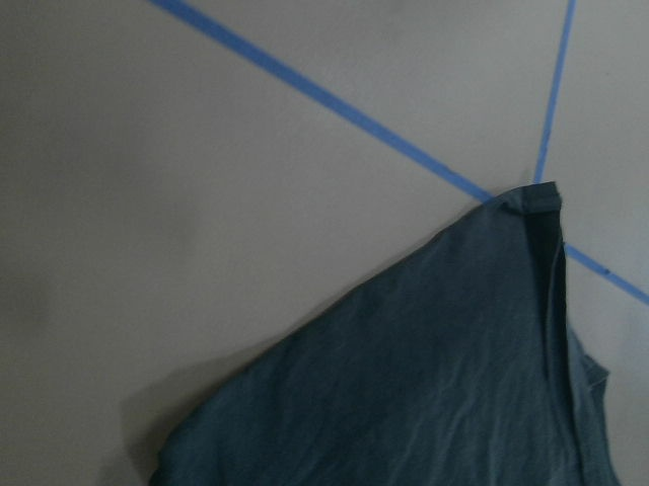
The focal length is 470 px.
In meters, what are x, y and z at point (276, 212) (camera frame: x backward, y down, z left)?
(-0.258, -0.018, 0.027)

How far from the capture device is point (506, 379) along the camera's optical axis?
0.35 metres

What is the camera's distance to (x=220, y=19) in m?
0.24

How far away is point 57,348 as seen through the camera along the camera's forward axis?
0.664 ft

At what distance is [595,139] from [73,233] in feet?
1.41

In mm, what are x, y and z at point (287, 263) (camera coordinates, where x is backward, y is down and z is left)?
(-261, 10, 21)

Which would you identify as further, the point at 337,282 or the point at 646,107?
the point at 646,107

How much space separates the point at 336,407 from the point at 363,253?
0.09m

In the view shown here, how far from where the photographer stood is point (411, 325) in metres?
0.30

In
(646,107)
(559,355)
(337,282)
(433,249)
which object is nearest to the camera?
(337,282)

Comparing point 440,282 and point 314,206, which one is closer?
point 314,206

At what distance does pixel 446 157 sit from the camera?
32.9cm

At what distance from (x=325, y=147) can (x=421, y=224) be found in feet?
0.28

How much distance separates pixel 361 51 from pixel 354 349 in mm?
182

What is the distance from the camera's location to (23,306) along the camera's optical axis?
0.643 ft

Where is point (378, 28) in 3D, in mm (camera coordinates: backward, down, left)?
(-295, -136, -34)

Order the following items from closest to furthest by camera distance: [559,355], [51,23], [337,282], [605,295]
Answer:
1. [51,23]
2. [337,282]
3. [559,355]
4. [605,295]

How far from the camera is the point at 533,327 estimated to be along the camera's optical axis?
372mm

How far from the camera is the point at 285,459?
25.4 cm

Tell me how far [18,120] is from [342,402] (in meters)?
0.21

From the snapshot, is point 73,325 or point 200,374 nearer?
point 73,325

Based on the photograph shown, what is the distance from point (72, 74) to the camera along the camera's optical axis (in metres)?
0.21

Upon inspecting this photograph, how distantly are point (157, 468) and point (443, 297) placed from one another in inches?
7.91
